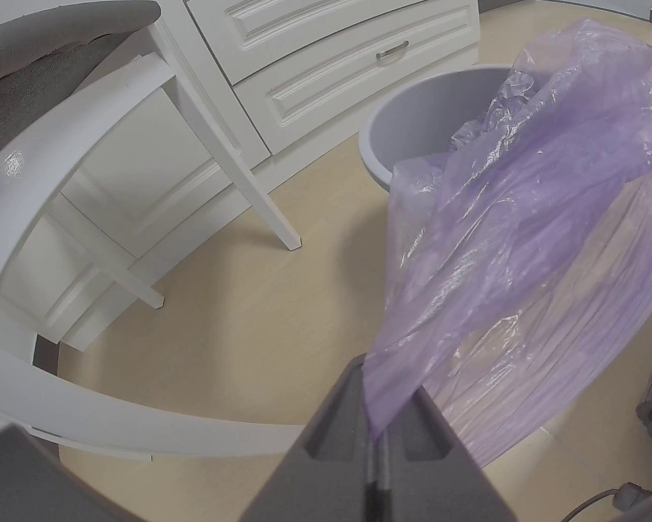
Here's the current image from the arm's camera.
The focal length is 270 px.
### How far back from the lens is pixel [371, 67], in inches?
Depth: 21.4 in.

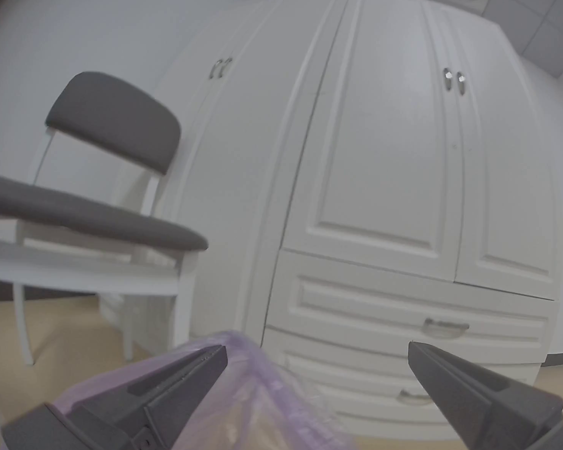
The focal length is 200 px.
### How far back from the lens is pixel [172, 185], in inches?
Depth: 23.1 in.

